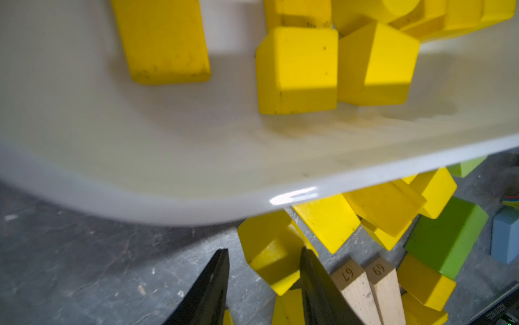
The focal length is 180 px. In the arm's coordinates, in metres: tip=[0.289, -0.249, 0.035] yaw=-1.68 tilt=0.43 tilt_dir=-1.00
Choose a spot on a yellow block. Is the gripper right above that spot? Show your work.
Yellow block: at (269, 239)
Going straight down, the gripper lands at: (261, 260)
Gap right in the image ≈ 0.001 m
Gap up in the image ≈ 0.016 m
Image right, in the arm's axes = (cos(yaw), sin(yaw)) = (cos(-1.68), sin(-1.68)) = (-0.109, -0.994)
Image up, in the arm's axes = (-sin(yaw), cos(yaw)) = (0.994, -0.109)
Move = gap right × image right + gap up × image up = 0.001 × (-0.109, -0.994) + 0.016 × (0.994, -0.109) = (0.016, -0.003) m
Target = tip + move = (0.289, -0.249) + (0.016, -0.003) = (0.305, -0.252) m
Length of the move = √(0.016² + (-0.003)²) = 0.016 m
Lined up (within 0.02 m)? 0.016 < 0.02, so yes
